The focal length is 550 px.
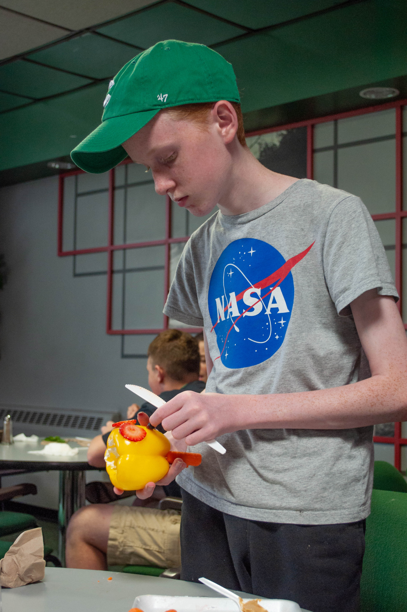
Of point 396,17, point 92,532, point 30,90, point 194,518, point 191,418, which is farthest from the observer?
point 30,90

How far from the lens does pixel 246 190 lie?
3.00ft

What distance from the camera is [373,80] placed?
9.73 ft

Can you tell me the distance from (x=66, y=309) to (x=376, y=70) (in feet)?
9.90

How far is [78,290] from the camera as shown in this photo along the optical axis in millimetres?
4629

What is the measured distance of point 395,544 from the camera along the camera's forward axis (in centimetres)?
123

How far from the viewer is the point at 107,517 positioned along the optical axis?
221 centimetres

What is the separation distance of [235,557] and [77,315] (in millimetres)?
3941

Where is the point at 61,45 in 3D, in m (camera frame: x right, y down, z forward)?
(-0.85, -1.56, 3.30)

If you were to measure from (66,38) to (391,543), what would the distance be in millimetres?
3145

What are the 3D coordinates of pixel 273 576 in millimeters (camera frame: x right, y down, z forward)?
(102, 396, 808)

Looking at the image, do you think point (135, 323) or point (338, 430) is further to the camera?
point (135, 323)

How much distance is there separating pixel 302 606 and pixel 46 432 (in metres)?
4.06

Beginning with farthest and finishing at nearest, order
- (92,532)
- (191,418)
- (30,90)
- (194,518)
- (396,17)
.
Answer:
(30,90) > (396,17) > (92,532) > (194,518) > (191,418)

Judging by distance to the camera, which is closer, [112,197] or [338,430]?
[338,430]

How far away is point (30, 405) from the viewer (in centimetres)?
479

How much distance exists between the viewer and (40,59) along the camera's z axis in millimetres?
3492

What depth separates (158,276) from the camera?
164 inches

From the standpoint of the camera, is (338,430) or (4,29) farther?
(4,29)

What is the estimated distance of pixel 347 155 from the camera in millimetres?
3287

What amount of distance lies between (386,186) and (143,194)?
6.15 ft

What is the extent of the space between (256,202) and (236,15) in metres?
2.48

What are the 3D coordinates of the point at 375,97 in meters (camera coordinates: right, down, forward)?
(0.96, -1.17, 3.10)
